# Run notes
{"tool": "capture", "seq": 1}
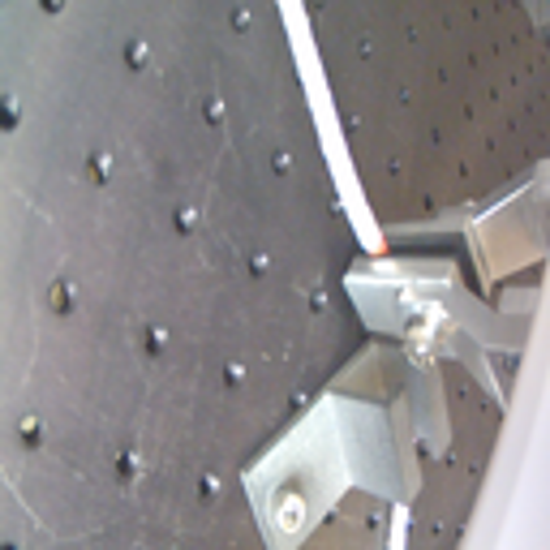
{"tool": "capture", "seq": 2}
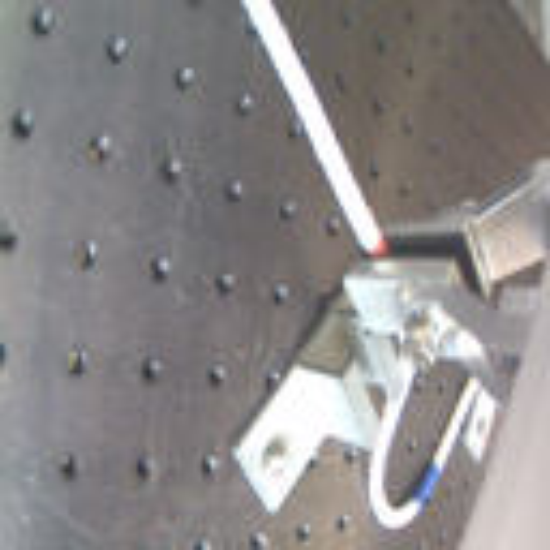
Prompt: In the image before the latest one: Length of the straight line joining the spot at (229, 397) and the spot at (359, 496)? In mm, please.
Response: 63 mm.

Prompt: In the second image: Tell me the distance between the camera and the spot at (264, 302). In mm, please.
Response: 165 mm.

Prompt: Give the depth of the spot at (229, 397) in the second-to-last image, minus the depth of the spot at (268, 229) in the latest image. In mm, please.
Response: -45 mm.

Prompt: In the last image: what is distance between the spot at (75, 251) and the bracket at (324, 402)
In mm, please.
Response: 99 mm.

